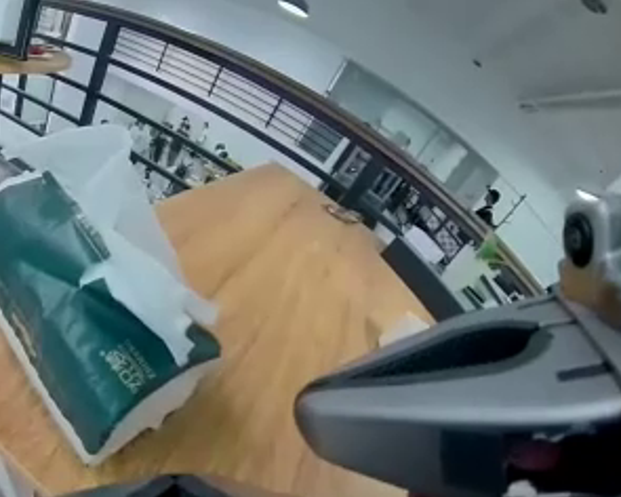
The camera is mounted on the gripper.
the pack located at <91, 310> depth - 11 cm
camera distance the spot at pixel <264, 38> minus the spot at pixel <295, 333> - 496 cm
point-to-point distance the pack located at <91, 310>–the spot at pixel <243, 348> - 19 cm
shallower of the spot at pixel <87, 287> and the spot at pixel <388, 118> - the spot at pixel <87, 287>
